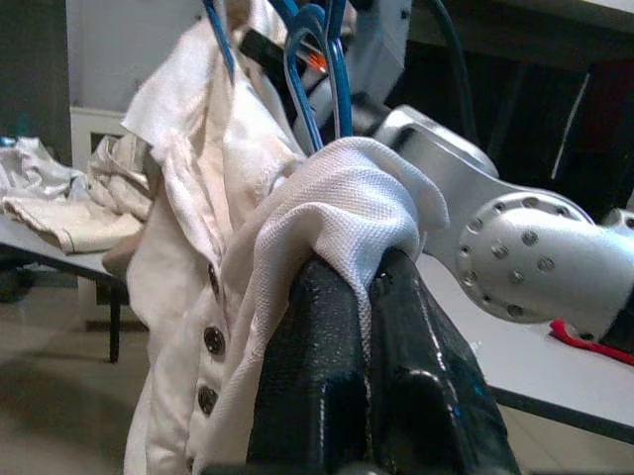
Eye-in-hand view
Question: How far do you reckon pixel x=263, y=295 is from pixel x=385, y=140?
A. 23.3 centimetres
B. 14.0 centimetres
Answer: B

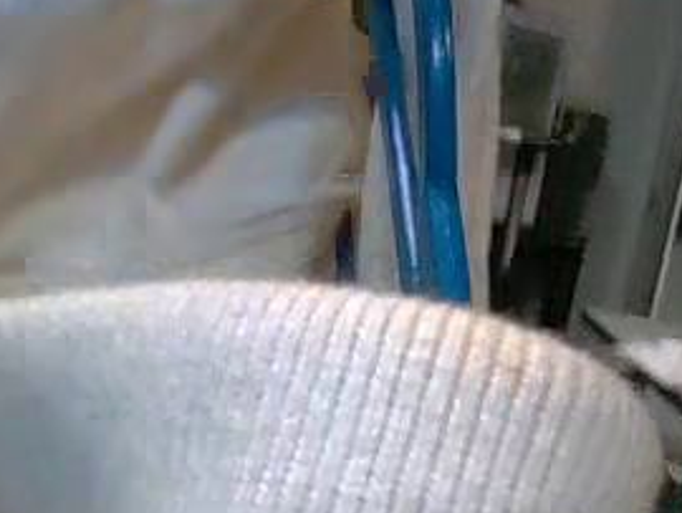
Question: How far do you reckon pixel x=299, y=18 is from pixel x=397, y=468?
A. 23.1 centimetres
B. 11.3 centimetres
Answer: B

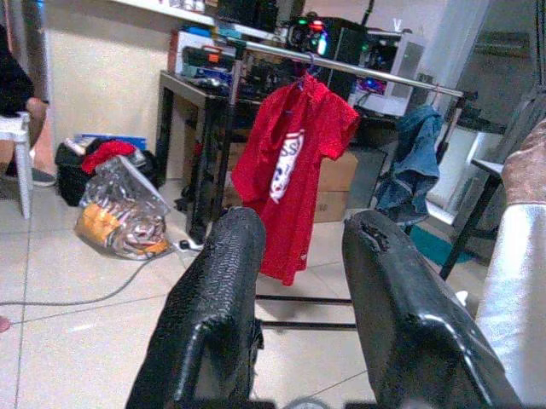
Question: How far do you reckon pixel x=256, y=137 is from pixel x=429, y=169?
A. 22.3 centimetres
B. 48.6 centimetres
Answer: B

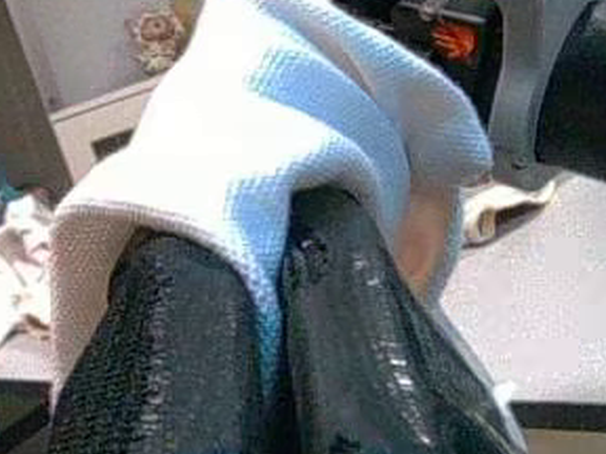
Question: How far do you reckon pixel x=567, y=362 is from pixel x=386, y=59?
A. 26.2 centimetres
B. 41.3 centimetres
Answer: B

